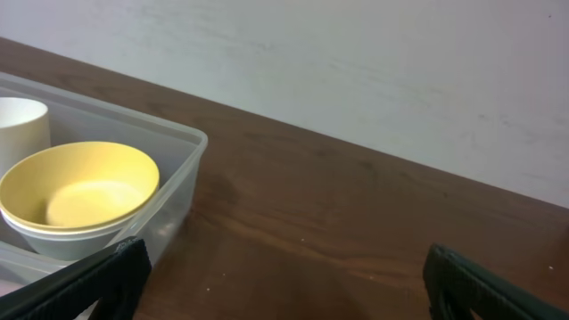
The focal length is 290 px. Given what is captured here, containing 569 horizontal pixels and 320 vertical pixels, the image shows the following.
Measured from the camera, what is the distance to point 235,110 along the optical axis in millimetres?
606

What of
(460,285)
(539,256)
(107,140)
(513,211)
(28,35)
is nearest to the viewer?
(460,285)

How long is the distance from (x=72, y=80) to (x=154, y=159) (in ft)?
1.270

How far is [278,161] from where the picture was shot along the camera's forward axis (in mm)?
474

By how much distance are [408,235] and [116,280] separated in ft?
1.276

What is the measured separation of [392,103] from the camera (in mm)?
547

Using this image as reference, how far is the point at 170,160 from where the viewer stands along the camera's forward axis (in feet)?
0.998

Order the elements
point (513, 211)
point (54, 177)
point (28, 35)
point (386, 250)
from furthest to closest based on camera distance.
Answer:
point (28, 35)
point (513, 211)
point (386, 250)
point (54, 177)

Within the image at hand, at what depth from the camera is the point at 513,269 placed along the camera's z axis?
388mm

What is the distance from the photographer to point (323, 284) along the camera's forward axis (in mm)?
296

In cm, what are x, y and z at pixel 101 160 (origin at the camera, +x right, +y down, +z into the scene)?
(-18.6, 0.0, 29.0)

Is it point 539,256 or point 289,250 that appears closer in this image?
point 289,250

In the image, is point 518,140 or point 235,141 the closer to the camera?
point 235,141

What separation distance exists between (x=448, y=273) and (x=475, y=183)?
60.6 cm

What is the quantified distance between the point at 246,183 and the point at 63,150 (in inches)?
8.37

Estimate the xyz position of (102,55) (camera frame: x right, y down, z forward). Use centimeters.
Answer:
(-40.3, -23.1, 62.8)

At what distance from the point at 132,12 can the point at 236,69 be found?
9.36 inches

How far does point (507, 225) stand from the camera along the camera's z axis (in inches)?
18.87

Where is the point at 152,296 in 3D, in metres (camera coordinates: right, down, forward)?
(-0.112, 0.116, 0.243)

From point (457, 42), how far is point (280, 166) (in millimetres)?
362

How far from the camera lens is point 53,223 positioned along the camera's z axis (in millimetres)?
244

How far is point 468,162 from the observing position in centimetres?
57.4
